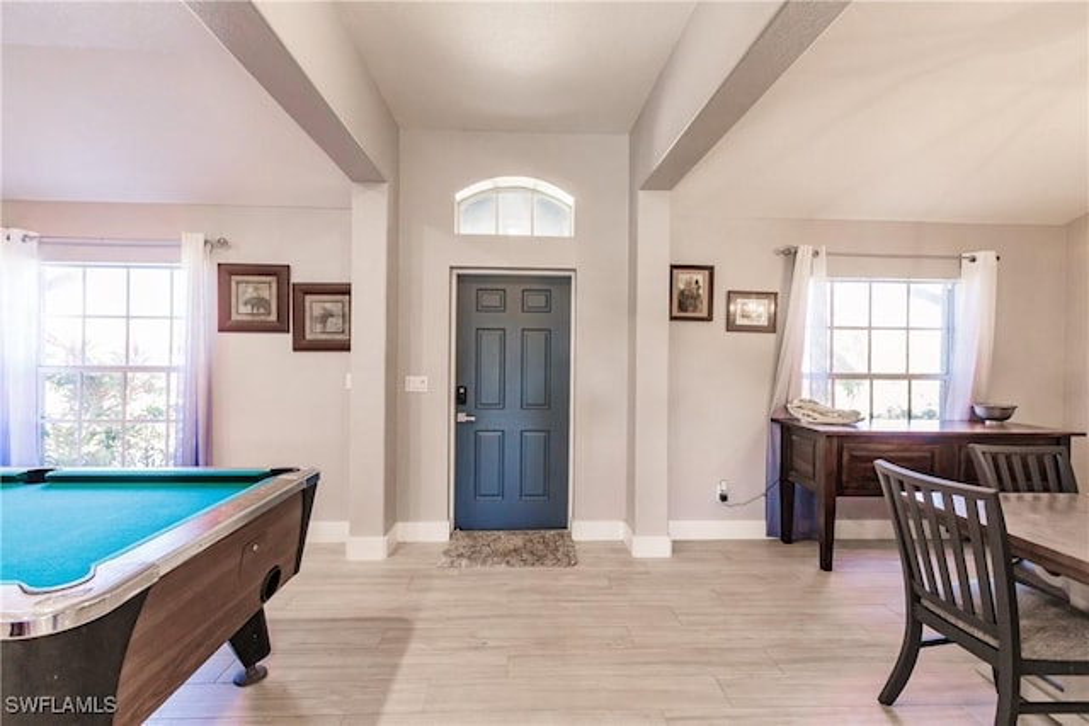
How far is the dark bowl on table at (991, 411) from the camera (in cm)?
343.8
